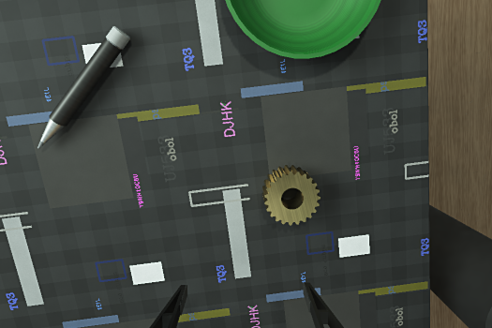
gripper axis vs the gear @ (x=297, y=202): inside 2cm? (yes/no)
no
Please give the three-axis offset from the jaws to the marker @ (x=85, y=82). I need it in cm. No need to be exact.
11cm left, 11cm up and 8cm forward
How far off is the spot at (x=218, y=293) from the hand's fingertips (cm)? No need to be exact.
~12cm
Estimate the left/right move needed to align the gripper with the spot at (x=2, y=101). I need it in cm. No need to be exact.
19cm left
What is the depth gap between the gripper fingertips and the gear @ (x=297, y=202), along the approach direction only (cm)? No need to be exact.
~8cm
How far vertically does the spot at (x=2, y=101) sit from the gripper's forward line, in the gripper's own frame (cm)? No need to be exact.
10cm up
